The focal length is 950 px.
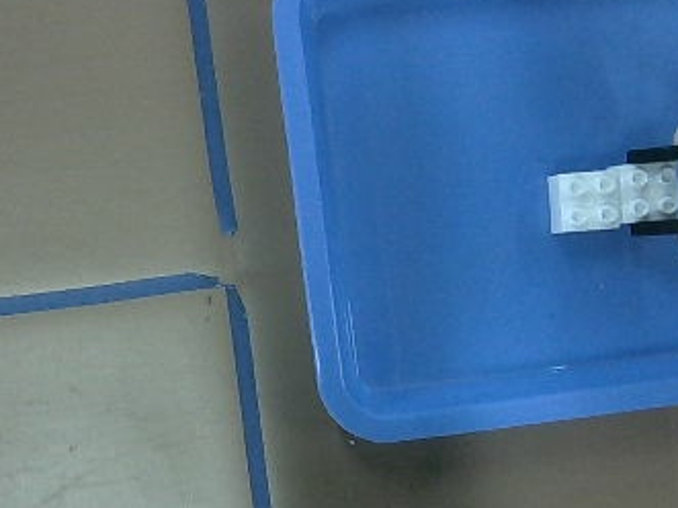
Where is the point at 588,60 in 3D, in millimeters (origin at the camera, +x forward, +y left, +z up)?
(550, -141, 109)

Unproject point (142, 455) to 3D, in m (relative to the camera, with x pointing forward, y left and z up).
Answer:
(0.522, 0.110, -0.113)

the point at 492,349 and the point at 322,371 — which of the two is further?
the point at 492,349

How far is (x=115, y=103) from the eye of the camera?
20.67 inches

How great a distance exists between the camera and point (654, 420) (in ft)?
1.805

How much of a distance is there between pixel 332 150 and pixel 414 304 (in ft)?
0.321

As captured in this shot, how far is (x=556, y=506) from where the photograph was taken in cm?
54.4

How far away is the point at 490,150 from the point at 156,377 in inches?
8.93

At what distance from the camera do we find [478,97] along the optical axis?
543 millimetres

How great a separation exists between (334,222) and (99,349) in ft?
0.489

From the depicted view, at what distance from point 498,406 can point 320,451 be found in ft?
0.336

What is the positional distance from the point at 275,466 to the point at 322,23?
0.817ft

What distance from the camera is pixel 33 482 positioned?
0.515 m

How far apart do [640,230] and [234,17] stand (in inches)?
9.93

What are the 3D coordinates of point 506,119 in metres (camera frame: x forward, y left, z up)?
(0.545, -0.094, 0.075)

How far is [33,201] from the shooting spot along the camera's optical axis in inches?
20.44

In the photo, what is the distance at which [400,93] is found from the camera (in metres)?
0.539

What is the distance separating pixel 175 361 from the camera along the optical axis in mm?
525

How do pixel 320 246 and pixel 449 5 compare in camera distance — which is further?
pixel 449 5

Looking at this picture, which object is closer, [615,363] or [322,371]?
[322,371]

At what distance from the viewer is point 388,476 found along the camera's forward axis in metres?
0.535
